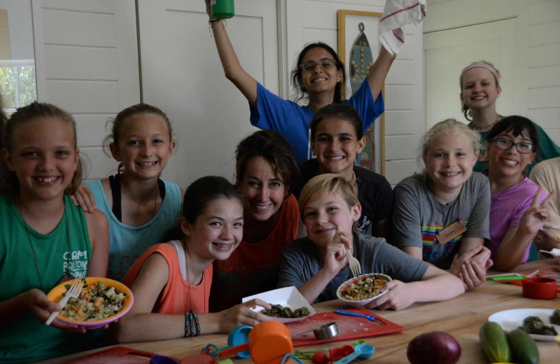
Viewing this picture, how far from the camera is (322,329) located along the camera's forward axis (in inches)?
49.1

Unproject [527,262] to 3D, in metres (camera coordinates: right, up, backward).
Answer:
(1.11, -0.36, -2.24)

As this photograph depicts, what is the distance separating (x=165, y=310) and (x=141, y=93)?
1.73 meters

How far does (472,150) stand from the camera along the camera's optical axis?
2123 mm

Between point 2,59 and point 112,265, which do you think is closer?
point 112,265

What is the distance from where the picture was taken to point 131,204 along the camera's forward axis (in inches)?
75.6

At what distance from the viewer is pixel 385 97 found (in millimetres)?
3818

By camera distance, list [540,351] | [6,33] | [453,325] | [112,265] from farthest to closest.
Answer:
1. [6,33]
2. [112,265]
3. [453,325]
4. [540,351]

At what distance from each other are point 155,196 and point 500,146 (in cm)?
157

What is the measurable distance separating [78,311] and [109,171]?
1742mm

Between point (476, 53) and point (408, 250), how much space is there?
10.9 ft

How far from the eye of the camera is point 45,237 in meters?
1.56

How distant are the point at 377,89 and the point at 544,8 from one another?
82.2 inches

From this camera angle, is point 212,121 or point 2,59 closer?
point 2,59

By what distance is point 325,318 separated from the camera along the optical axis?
1.42 meters

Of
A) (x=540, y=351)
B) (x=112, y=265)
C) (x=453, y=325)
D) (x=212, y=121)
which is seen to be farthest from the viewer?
(x=212, y=121)

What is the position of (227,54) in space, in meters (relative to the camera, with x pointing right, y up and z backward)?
(-0.26, 0.63, -2.48)

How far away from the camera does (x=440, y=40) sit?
5027 mm

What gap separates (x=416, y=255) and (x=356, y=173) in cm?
47

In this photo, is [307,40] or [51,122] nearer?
[51,122]

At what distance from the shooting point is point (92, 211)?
1.67 metres

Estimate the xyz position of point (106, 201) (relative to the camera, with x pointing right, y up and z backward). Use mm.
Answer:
(-648, -75, -1866)

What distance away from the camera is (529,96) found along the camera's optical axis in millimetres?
4094
